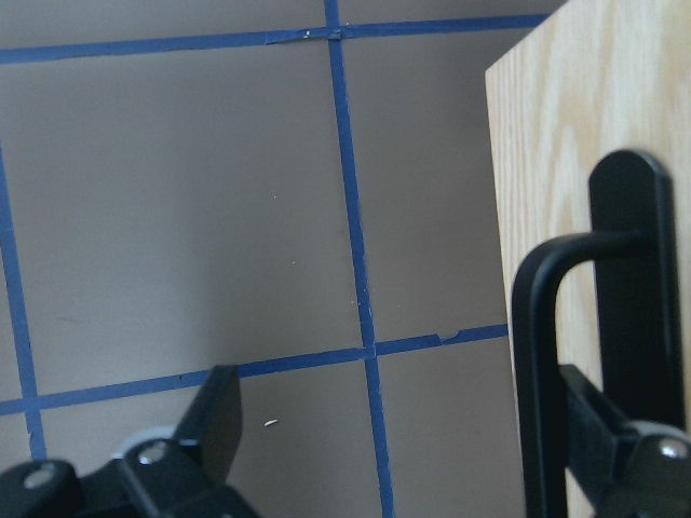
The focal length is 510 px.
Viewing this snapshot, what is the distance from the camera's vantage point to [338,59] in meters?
0.365

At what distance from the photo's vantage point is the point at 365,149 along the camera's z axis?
0.370 meters

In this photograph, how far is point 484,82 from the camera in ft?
1.246

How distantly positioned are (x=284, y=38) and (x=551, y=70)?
212mm

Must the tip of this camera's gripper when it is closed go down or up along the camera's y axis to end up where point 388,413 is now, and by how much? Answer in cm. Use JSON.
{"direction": "down", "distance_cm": 7.9}

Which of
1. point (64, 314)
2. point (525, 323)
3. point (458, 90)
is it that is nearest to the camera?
point (525, 323)

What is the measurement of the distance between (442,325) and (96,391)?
9.88 inches

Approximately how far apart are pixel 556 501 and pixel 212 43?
0.343m

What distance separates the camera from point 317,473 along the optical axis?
0.373 metres

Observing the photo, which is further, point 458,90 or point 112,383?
point 458,90

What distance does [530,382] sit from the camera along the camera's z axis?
0.448 ft

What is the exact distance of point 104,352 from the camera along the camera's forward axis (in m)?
0.351

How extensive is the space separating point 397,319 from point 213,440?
0.269 metres

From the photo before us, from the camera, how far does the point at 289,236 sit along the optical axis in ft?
1.197

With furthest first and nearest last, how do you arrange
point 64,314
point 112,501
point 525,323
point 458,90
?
1. point 458,90
2. point 64,314
3. point 525,323
4. point 112,501

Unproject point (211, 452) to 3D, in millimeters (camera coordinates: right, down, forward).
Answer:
(-33, 45, 115)

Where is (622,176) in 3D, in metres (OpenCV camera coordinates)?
(0.091, -0.027, 0.171)

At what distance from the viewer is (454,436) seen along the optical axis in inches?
15.17

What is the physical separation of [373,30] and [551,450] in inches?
12.67

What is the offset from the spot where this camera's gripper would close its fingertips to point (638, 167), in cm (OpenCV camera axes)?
(8.1, -6.8, 0.5)

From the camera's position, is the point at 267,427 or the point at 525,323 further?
the point at 267,427

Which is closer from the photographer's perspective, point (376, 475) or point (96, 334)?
point (96, 334)

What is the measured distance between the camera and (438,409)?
0.383 meters

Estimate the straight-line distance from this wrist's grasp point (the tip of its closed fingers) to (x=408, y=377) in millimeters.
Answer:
228

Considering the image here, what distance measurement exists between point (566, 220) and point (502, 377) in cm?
21.0

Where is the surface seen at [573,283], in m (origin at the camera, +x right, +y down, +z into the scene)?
(0.089, 0.011, 0.205)

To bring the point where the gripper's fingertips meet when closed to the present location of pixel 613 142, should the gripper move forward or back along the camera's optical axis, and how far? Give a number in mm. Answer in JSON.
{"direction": "forward", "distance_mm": 22}
